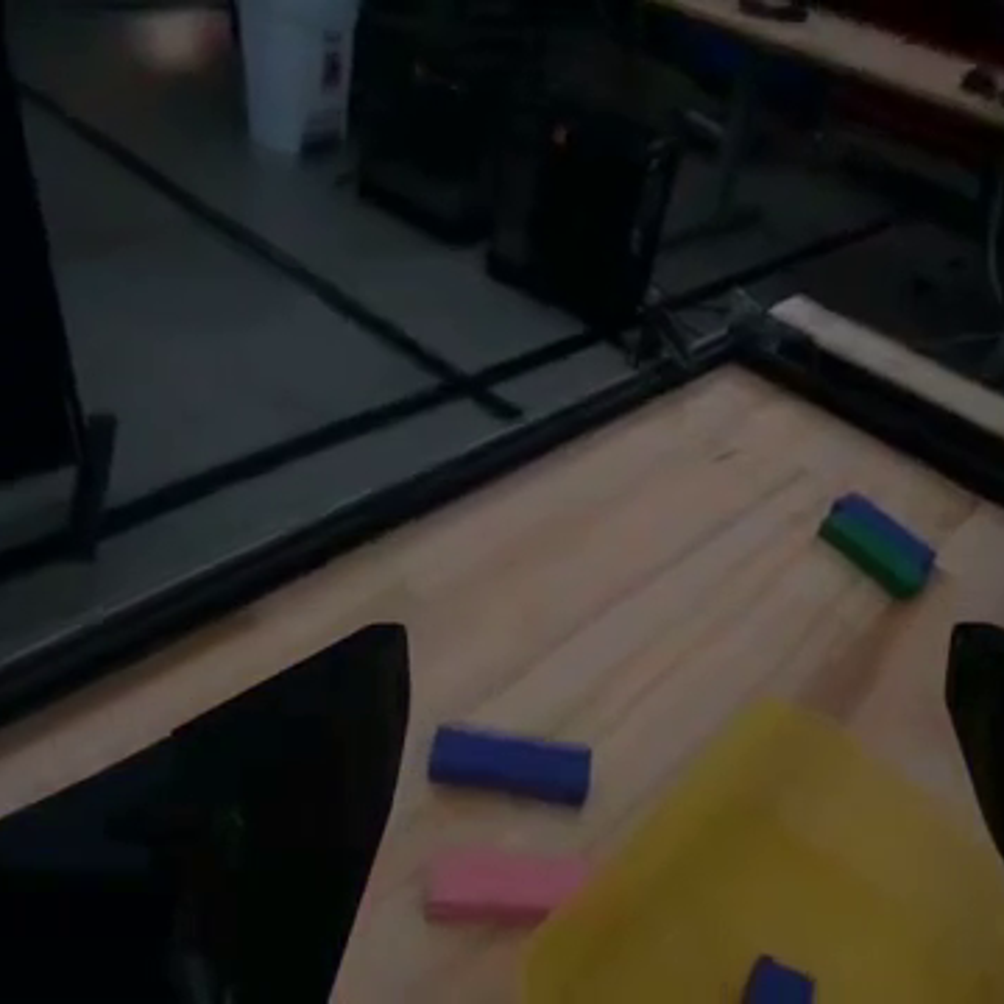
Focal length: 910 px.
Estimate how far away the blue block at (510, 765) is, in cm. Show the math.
Actual size ≈ 7.7 cm
Endpoints: (429, 752), (589, 778)
Size in the image = √((589 − 429)² + (778 − 752)²) = 162 px
Distance = focal length × actual size / size in the image = 910 × 7.7 / 162 = 43.3 cm
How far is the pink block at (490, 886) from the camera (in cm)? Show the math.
Actual size ≈ 6.1 cm
Endpoints: (432, 881), (573, 894)
Size in the image = √((573 − 432)² + (894 − 881)²) = 142 px
Distance = focal length × actual size / size in the image = 910 × 6.1 / 142 = 39.1 cm
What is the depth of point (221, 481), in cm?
189.4
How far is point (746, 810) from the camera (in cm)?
44.7
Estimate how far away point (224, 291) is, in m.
2.50
